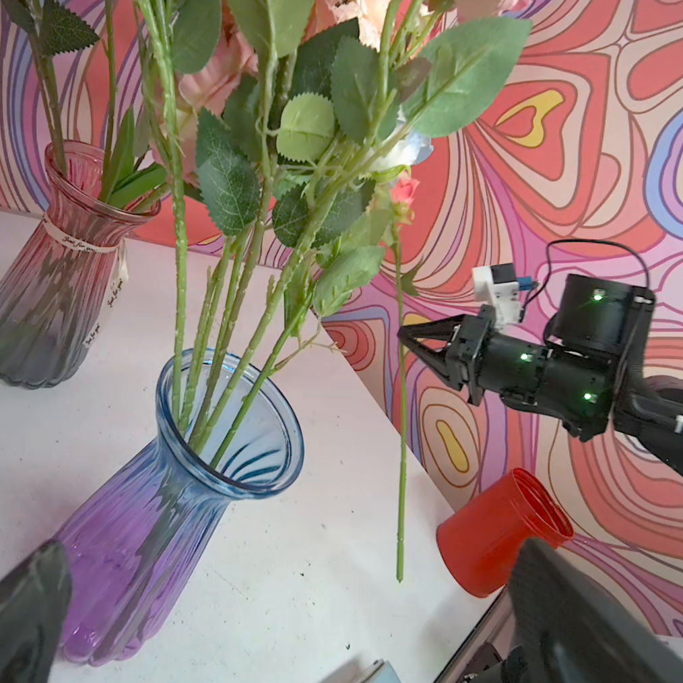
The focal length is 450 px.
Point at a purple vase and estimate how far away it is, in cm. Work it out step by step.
Location: (135, 538)
Opposite edges: (75, 661), (234, 415)
Size in the image = sqrt((234 - 75)^2 + (661 - 415)^2) = 293 px
Actual size: about 19.6 cm
Depth = focal length * actual size / size in the image = 450 * 19.6 / 293 = 30.1 cm
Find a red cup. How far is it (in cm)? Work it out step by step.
Location: (512, 512)
Opposite edges: (450, 572), (551, 496)
Size in the image = sqrt((551 - 450)^2 + (572 - 496)^2) = 126 px
Actual size: about 17.7 cm
Depth = focal length * actual size / size in the image = 450 * 17.7 / 126 = 63.2 cm
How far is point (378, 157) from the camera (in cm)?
20.5
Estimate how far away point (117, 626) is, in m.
0.303
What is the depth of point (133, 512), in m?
0.282
